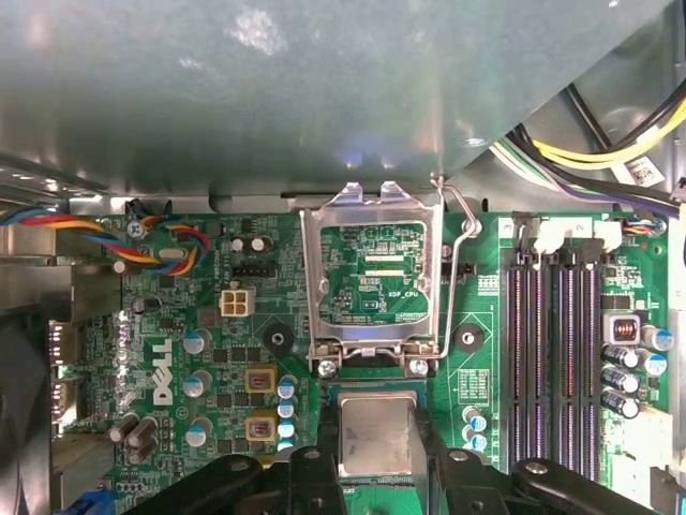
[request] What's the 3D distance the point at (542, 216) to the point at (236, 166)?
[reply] 120 mm.
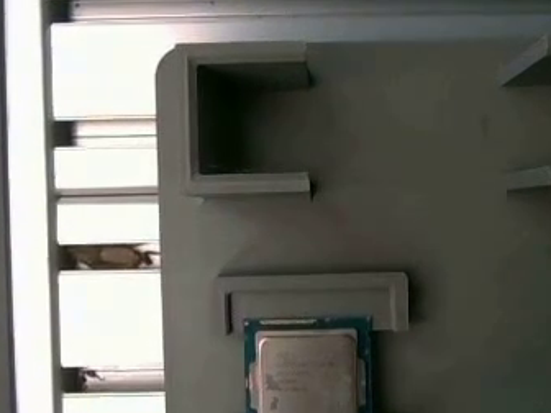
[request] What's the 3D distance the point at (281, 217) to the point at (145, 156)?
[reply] 49 mm.
